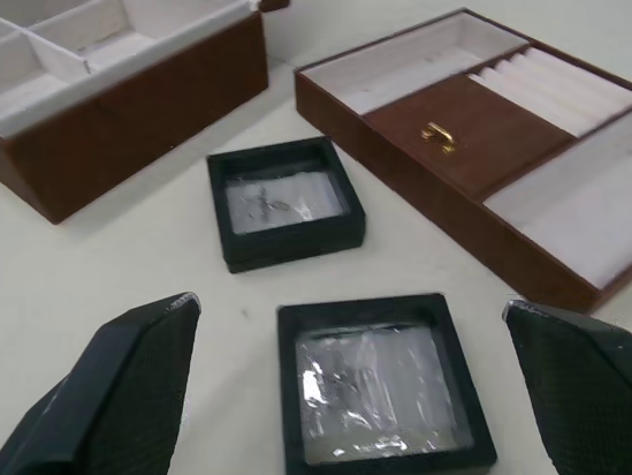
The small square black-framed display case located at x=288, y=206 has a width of 2.6 inches.
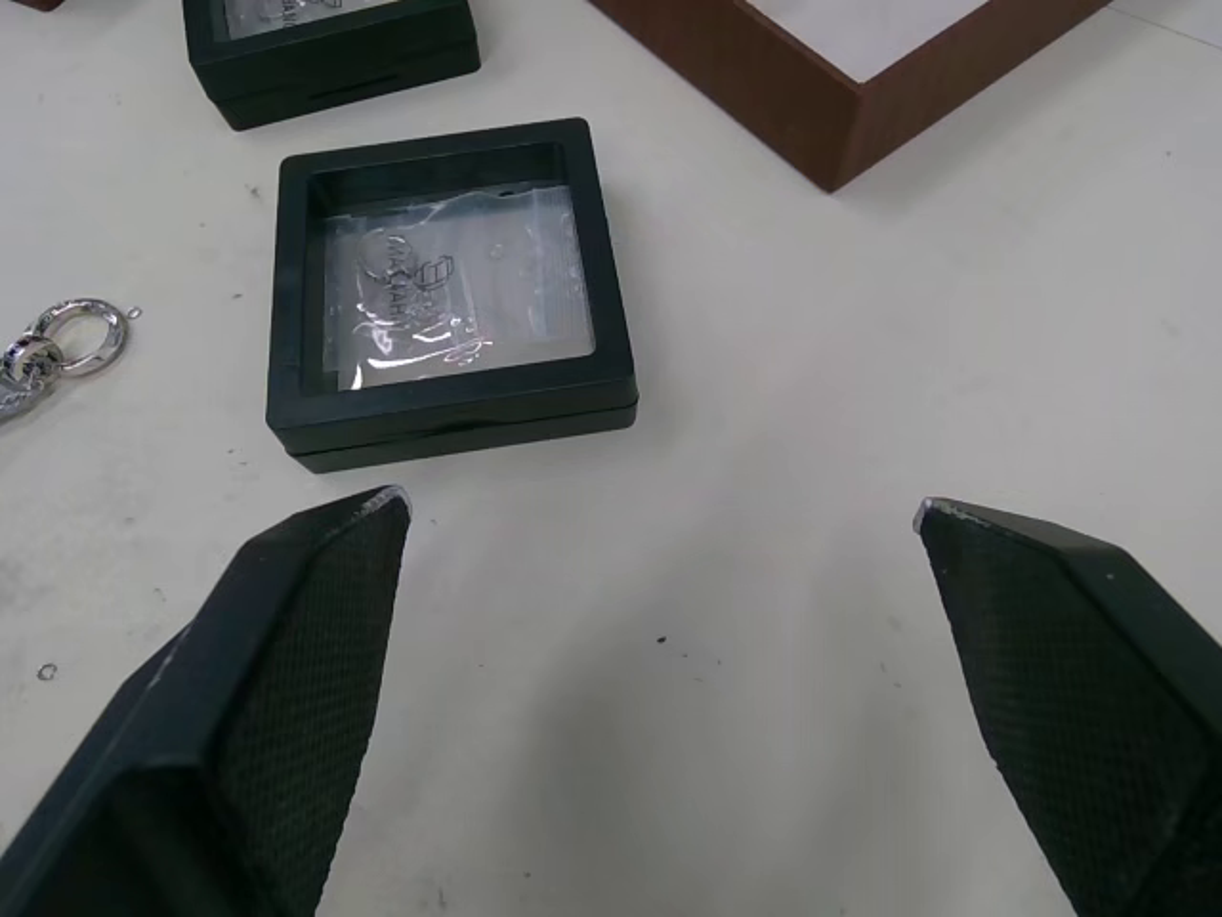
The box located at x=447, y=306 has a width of 2.6 inches.
